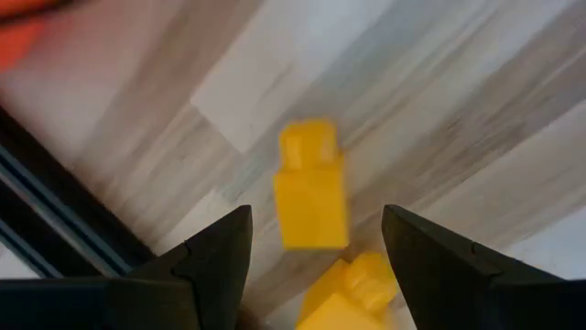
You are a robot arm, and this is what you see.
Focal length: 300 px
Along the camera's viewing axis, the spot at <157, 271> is 59 mm out.
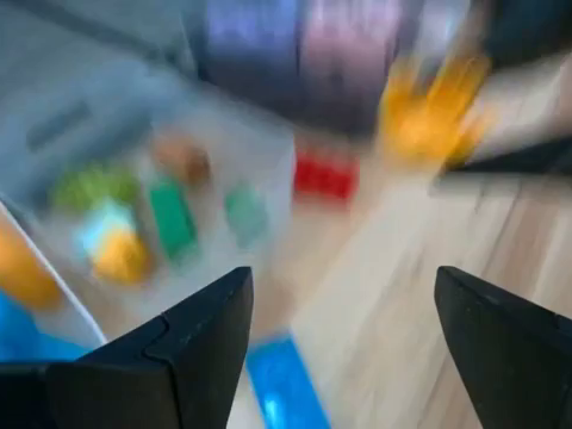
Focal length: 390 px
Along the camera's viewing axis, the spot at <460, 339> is 89 mm out.
